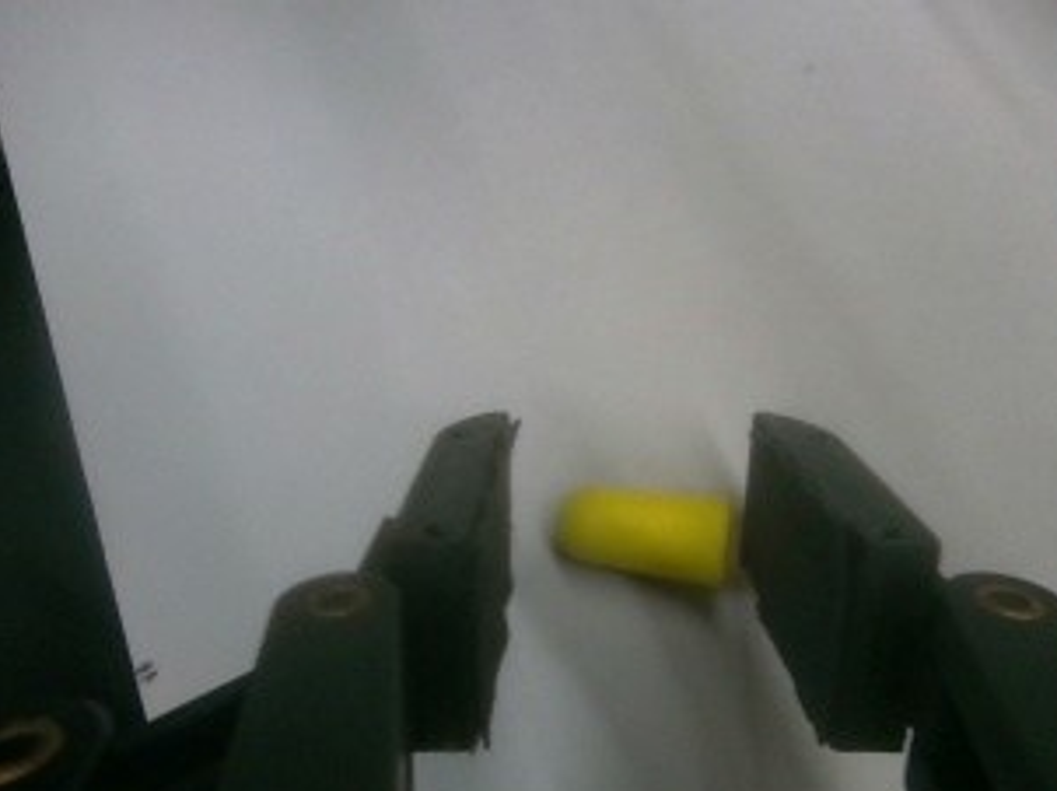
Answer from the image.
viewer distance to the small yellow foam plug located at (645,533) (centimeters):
10.5
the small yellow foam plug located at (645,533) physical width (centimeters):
1.2
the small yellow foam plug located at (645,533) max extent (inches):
1.0
